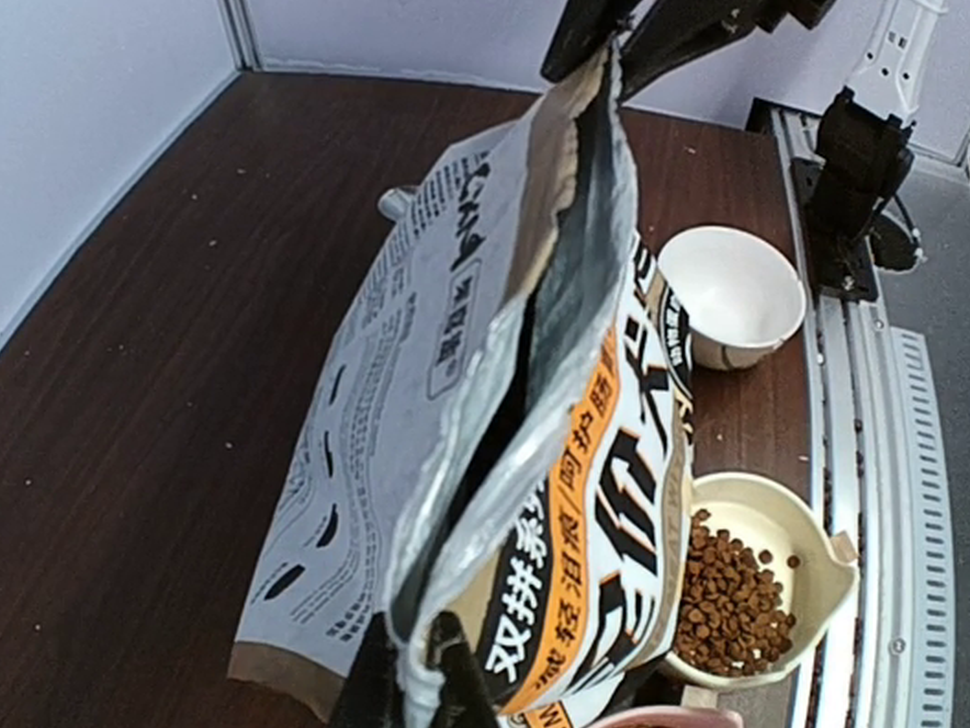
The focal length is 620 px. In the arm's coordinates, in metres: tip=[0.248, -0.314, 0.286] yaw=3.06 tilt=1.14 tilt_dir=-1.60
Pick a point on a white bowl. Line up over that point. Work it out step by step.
White bowl: pixel (744, 296)
Where the gripper would land: (413, 641)
Offset right in the image ≈ 0.237 m
Offset up in the image ≈ 0.284 m
Image right, in the arm's axes = (cos(yaw), sin(yaw)) = (cos(3.06), sin(3.06)) = (-0.997, 0.082)
Image up, in the arm's axes = (-sin(yaw), cos(yaw)) = (-0.082, -0.997)
Move = offset right × image right + offset up × image up = 0.237 × (-0.997, 0.082) + 0.284 × (-0.082, -0.997) = (-0.260, -0.264) m
Goal = tip + move = (0.248, -0.314) + (-0.260, -0.264) = (-0.012, -0.578) m
Length of the move = √((-0.260)² + (-0.264)²) = 0.371 m
Already lined up (within 0.02 m)? 0.371 ≥ 0.02, so no
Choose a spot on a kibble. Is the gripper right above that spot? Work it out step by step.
Kibble: pixel (735, 627)
Where the gripper would land: (413, 641)
Offset right in the image ≈ 0.154 m
Offset up in the image ≈ 0.038 m
Image right, in the arm's axes = (cos(yaw), sin(yaw)) = (cos(3.06), sin(3.06)) = (-0.997, 0.082)
Image up, in the arm's axes = (-sin(yaw), cos(yaw)) = (-0.082, -0.997)
Move = offset right × image right + offset up × image up = 0.154 × (-0.997, 0.082) + 0.038 × (-0.082, -0.997) = (-0.157, -0.025) m
Goal = tip + move = (0.248, -0.314) + (-0.157, -0.025) = (0.091, -0.339) m
Length of the move = √((-0.157)² + (-0.025)²) = 0.159 m
Lined up (within 0.02 m)? 0.159 ≥ 0.02, so no
